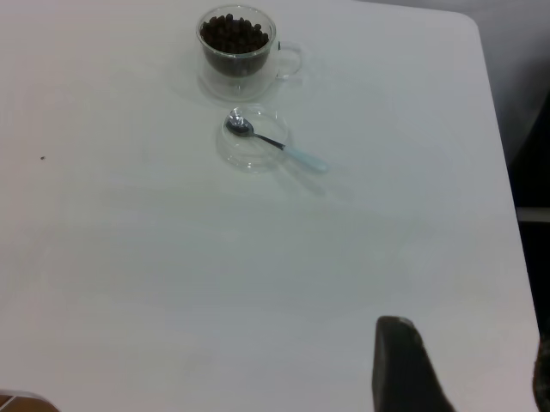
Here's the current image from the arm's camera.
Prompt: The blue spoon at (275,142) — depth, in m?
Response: 0.589 m.

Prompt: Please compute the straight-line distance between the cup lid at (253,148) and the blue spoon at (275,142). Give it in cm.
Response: 2.6 cm.

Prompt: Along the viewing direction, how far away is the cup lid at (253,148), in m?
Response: 0.583 m.

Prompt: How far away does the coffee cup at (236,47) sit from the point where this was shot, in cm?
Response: 57.1 cm.

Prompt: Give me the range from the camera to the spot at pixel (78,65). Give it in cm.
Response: 62.8 cm.

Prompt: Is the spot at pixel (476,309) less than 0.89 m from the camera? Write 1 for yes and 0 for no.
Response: 1

